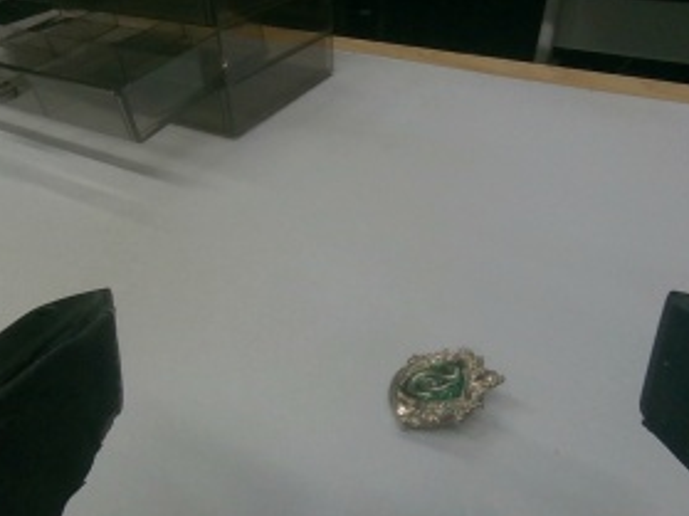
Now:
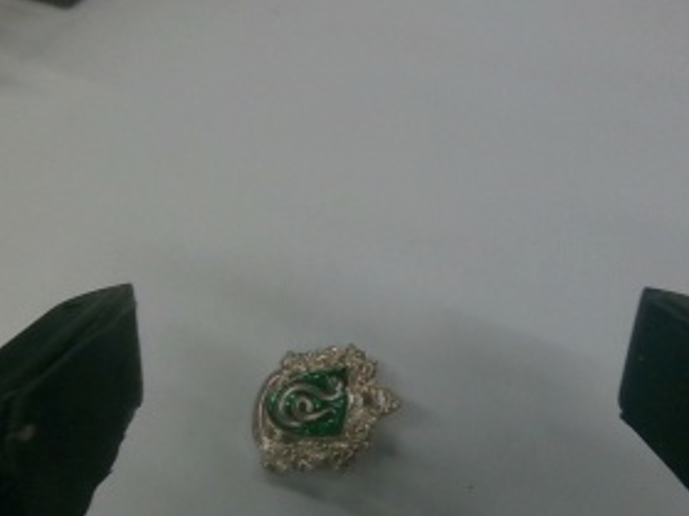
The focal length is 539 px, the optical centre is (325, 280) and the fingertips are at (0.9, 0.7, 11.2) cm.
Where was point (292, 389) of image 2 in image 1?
[420, 374]
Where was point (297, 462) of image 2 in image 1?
[427, 418]
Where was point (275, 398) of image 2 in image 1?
[406, 380]
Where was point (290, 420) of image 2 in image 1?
[420, 392]
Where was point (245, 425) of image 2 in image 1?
[383, 402]
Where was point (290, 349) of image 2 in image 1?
[414, 354]
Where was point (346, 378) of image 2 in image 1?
[462, 365]
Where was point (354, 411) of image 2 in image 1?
[469, 384]
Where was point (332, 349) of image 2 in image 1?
[447, 350]
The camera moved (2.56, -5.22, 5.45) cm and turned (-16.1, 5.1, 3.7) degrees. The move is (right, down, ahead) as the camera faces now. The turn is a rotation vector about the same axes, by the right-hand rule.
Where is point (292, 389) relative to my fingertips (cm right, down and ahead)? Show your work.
Match in image 1: (420, 374)
Lens distortion: small
With the camera's turn undone = (420, 374) rotated by (16.1, -5.1, -3.7) degrees = (371, 217)
Parallax in y = 217 − 389 = -172 px
Pixels from centre = 217 − 280 = -63 px
Depth = (focal length × move down − pixels from centre × move ahead) ÷ parallax = (539 × (-5.22) − (-63) × 5.45) ÷ (-172) = (-2813.58 − (-343.35)) ÷ (-172) = -2470.23 ÷ (-172) = 14.4 cm
Right of the camera = (x − centre x) × depth ÷ focal length = (292 − 325) × 14.4 ÷ 539 = -0.9 cm
Down from the camera = (y − centre y) × depth ÷ focal length = (389 − 280) × 14.4 ÷ 539 = 2.9 cm
From the fingertips = (right, down, depth) − fingertips = (-0.9, 2.9, 14.4) − (0.9, 0.7, 11.2) = (-1.8, 2.2, 3.2) cm
Would closing now pinch that exact spot? no
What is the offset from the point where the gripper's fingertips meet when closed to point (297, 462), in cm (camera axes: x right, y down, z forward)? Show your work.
Match in image 1: (427, 418)
Lens distortion: small
With the camera's turn undone = (427, 418) rotated by (16.1, -5.1, -3.7) degrees = (379, 258)
Parallax in y = 258 − 462 = -204 px
Pixels from centre = 258 − 280 = -22 px
Depth = (focal length × move down − pixels from centre × move ahead) ÷ parallax = (539 × (-5.22) − (-22) × 5.45) ÷ (-204) = (-2813.58 − (-119.9)) ÷ (-204) = -2693.68 ÷ (-204) = 13.2 cm
Right of the camera = (x − centre x) × depth ÷ focal length = (297 − 325) × 13.2 ÷ 539 = -0.7 cm
Down from the camera = (y − centre y) × depth ÷ focal length = (462 − 280) × 13.2 ÷ 539 = 4.5 cm
From the fingertips = (right, down, depth) − fingertips = (-0.7, 4.5, 13.2) − (0.9, 0.7, 11.2) = (-1.6, 3.8, 2.0) cm
Would closing now pinch that exact spot? no
